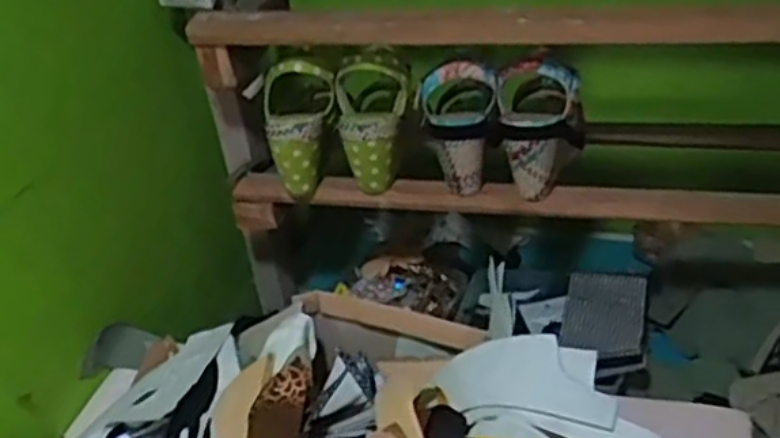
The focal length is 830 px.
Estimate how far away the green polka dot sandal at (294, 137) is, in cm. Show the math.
Endpoints: (300, 58), (293, 198)
True size ≈ 15.1 cm
Size in the image = √((300 − 293)² + (198 − 58)²) = 140 px
Depth = focal length × true size ÷ size in the image = 830 × 15.1 ÷ 140 = 89.5 cm
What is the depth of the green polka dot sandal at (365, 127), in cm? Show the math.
Endpoints: (369, 61), (369, 194)
True size ≈ 14.1 cm
Size in the image = 194 − 61 = 133 px
Depth = focal length × true size ÷ size in the image = 830 × 14.1 ÷ 133 = 88.0 cm
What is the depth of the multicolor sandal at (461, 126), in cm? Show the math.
Endpoints: (476, 60), (454, 194)
True size ≈ 14.0 cm
Size in the image = √((476 − 454)² + (194 − 60)²) = 136 px
Depth = focal length × true size ÷ size in the image = 830 × 14.0 ÷ 136 = 85.4 cm
